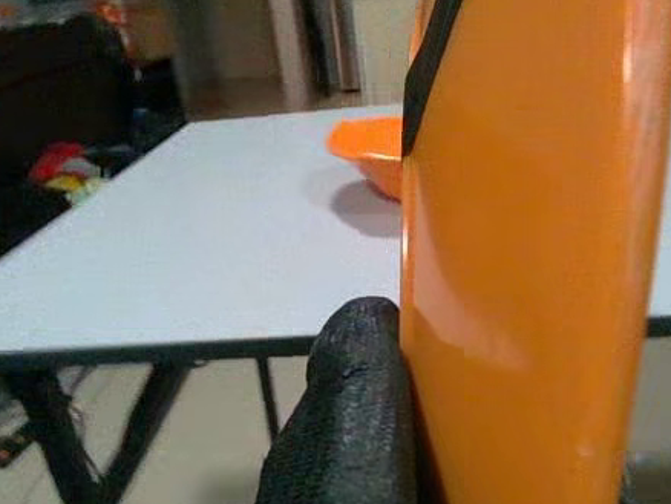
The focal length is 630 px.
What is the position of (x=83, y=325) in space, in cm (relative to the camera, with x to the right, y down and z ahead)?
(-16.8, 5.0, 42.3)

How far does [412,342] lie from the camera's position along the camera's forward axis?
79mm

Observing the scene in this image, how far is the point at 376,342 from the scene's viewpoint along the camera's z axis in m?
0.074

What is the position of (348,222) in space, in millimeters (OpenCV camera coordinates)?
(11, -24, 527)

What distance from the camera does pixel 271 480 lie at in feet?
0.201

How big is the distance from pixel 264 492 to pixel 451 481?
1.9 cm

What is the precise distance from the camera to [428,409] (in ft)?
0.229

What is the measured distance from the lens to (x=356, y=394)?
0.065m

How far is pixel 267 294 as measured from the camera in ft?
1.406

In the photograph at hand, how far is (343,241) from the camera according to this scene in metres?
0.495

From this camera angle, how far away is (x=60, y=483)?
54.3 centimetres

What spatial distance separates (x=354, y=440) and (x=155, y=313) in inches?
15.19

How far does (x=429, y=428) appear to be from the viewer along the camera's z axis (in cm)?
6.9

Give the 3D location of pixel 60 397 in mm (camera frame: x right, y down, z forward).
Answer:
(-220, 117, 506)
